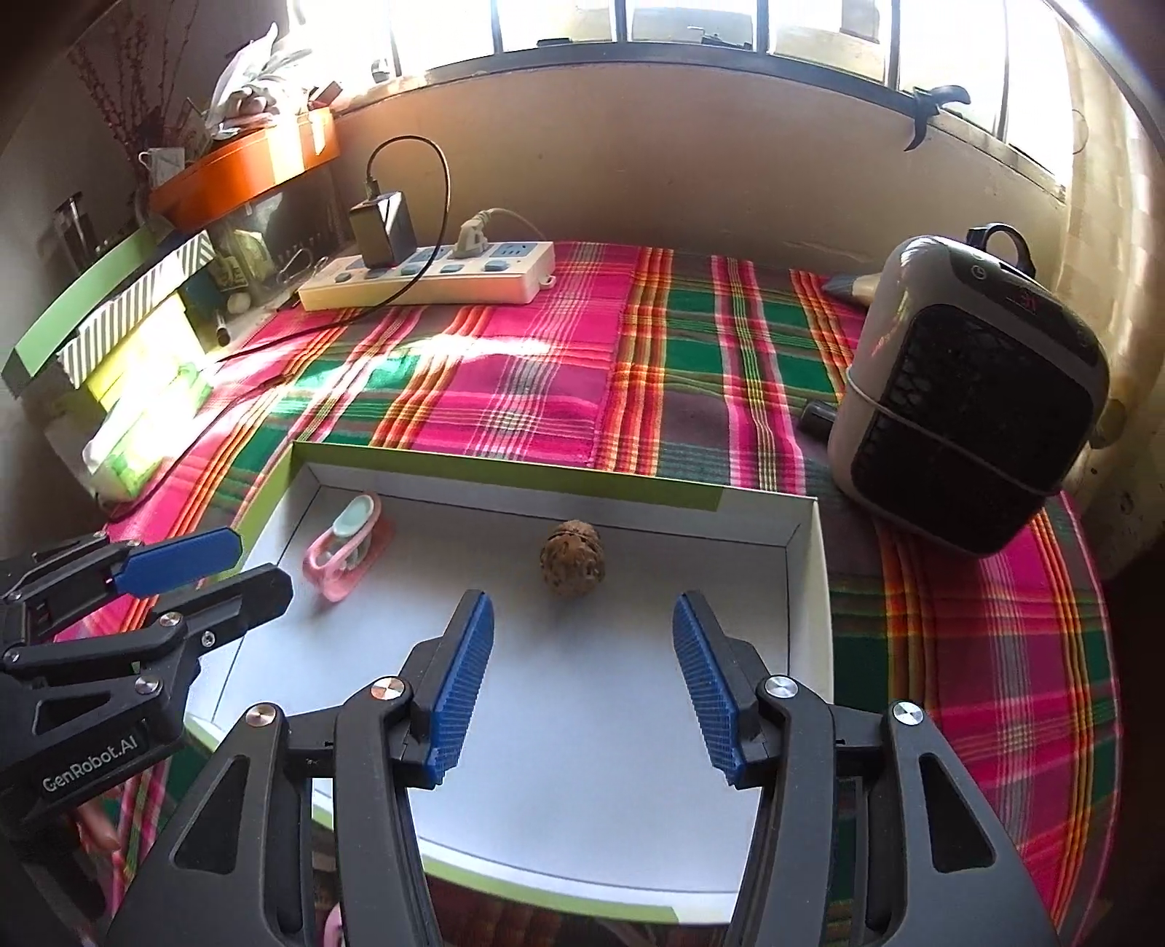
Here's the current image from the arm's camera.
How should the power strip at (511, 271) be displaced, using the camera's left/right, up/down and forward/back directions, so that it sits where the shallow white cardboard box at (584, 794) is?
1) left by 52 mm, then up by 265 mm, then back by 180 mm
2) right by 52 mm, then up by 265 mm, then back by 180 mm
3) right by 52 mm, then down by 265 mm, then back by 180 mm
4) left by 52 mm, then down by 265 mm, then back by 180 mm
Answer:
3
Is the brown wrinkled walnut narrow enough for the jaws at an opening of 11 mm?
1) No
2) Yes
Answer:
1
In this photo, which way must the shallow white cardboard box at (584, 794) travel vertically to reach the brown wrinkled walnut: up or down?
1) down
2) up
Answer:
2
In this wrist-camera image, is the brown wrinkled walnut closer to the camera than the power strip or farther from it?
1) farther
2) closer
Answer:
2
